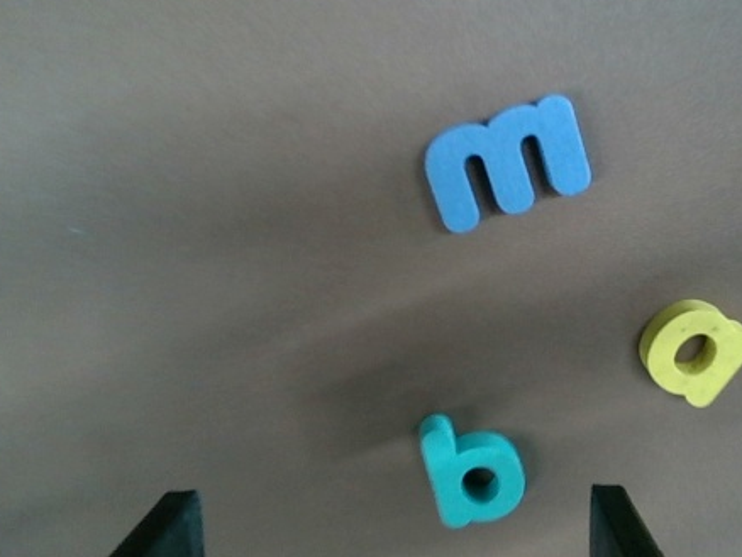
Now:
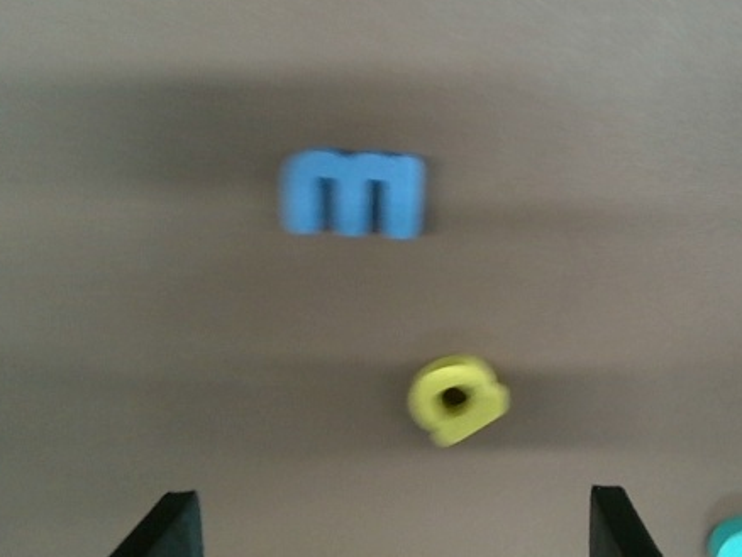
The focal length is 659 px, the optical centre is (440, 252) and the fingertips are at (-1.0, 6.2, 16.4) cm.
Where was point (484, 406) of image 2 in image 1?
[727, 350]
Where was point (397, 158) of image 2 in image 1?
[540, 103]
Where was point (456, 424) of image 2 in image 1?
[707, 378]
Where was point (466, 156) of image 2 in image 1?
[610, 74]
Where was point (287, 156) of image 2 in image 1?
[427, 148]
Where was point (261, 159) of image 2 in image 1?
[395, 166]
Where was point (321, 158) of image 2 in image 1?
[461, 136]
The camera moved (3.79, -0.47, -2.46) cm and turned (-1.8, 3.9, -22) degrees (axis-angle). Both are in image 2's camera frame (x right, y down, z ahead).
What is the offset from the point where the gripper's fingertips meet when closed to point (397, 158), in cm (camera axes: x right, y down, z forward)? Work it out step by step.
Same point in image 1: (540, 103)
Lens distortion: small
Without the rotation = (540, 103) rotated by (1.8, -3.9, 22) degrees = (548, 123)
Parallax in x = 548 - 397 = 151 px
Pixels from centre = 548 - 440 = 108 px
Depth = (focal length × move right - pixels from centre × move ahead) / parallax = (659 × 3.79 - 108 × (-2.46)) / 151 = (2497.61 - (-265.68)) / 151 = 2763.29 / 151 = 18.3 cm
Right of the camera = (x - centre x) × depth / focal length = (397 - 440) × 18.3 / 659 = -1.2 cm
Down from the camera = (y - centre y) × depth / focal length = (158 - 252) × 18.3 / 659 = -2.6 cm
From the fingertips = (right, down, depth) - fingertips = (-1.2, -2.6, 18.3) - (-1.0, 6.2, 16.4) = (-0.2, -8.8, 1.9) cm
If I closed now, would that point be between the fingertips? no
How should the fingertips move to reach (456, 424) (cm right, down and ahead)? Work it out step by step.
Same point in image 1: (707, 378)
Lens distortion: small
Without the rotation = (707, 378) rotated by (1.8, -3.9, 22) degrees = (595, 434)
Parallax in x = 595 - 456 = 139 px
Pixels from centre = 595 - 440 = 155 px
Depth = (focal length × move right - pixels from centre × move ahead) / parallax = (659 × 3.79 - 155 × (-2.46)) / 139 = (2497.61 - (-381.3)) / 139 = 2878.91 / 139 = 20.7 cm
Right of the camera = (x - centre x) × depth / focal length = (456 - 440) × 20.7 / 659 = 0.5 cm
Down from the camera = (y - centre y) × depth / focal length = (424 - 252) × 20.7 / 659 = 5.4 cm
From the fingertips = (right, down, depth) - fingertips = (0.5, 5.4, 20.7) - (-1.0, 6.2, 16.4) = (1.5, -0.8, 4.3) cm
If I closed now, would that point be between the fingertips? no
